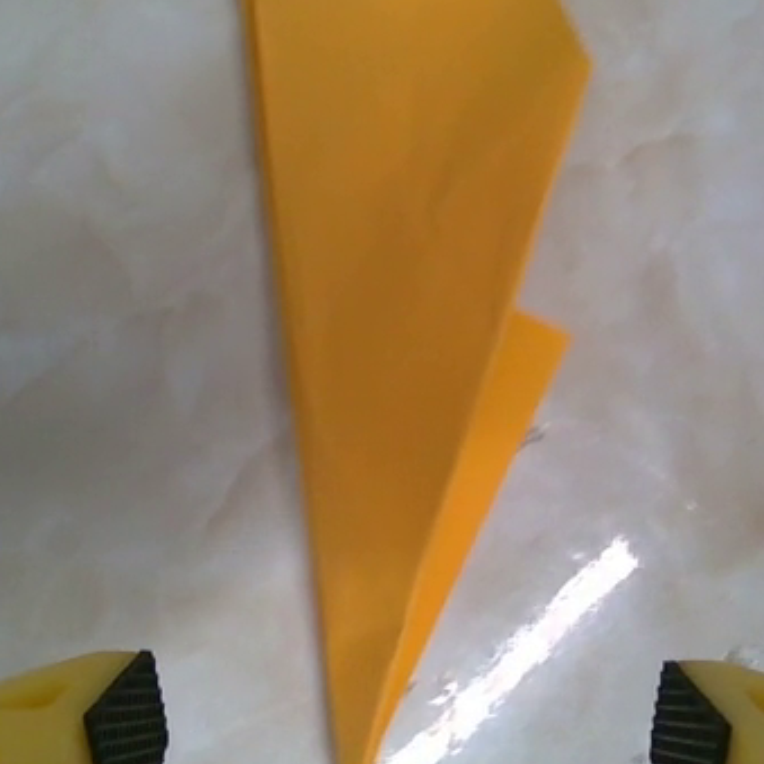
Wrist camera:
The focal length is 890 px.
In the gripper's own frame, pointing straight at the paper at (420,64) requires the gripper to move up.
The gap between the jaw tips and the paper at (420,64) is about 121 mm.
